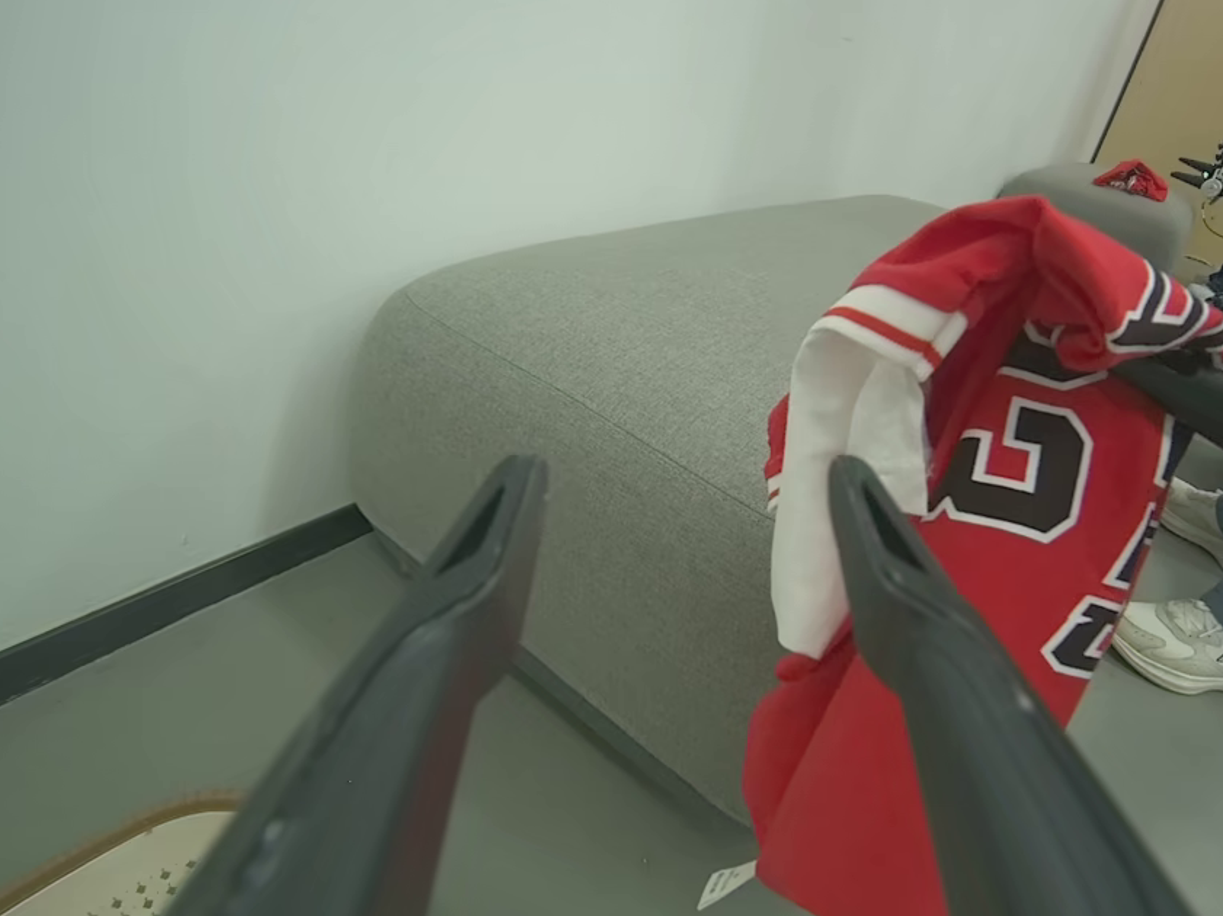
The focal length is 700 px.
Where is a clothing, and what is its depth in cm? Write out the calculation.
Location: (1009, 301)
Opposite edges: (780, 893), (1075, 219)
Span in pixels = sqrt((1075 - 780)^2 + (893 - 219)^2) = 736 px
Real span ≈ 20.8 cm
Distance from the camera = focal length * real span / span in pixels = 700 * 20.8 / 736 = 19.8 cm
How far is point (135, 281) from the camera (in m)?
0.48
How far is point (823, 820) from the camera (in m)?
0.21
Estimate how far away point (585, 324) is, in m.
0.55
